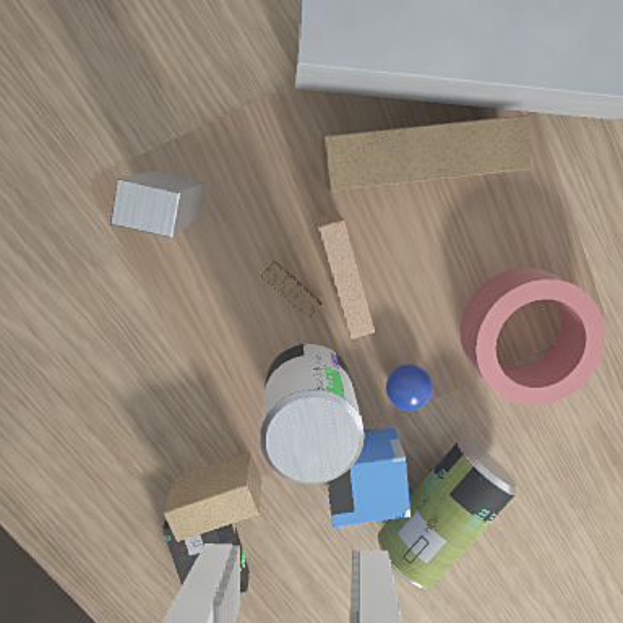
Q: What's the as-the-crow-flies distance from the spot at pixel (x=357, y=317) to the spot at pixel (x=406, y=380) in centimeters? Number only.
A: 8.0
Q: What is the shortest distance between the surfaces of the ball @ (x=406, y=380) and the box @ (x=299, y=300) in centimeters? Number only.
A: 8.4
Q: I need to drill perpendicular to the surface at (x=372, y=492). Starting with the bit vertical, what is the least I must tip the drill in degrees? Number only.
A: 0
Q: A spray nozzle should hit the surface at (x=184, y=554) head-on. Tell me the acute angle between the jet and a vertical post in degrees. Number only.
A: 0
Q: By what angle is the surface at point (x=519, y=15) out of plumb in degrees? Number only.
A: 90
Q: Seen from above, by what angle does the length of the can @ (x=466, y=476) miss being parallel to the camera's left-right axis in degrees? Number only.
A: 53
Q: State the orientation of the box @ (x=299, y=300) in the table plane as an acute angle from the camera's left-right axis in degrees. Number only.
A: 43
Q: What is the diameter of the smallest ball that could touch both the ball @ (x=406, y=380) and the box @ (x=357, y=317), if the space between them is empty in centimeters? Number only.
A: 5.2
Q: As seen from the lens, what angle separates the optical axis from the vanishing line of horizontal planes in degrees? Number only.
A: 75
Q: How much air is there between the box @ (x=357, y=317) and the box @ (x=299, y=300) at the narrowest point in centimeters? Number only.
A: 1.5
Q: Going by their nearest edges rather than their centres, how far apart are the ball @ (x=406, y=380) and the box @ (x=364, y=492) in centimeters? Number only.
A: 2.8
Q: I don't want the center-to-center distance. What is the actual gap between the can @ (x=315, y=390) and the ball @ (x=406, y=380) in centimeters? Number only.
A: 2.9
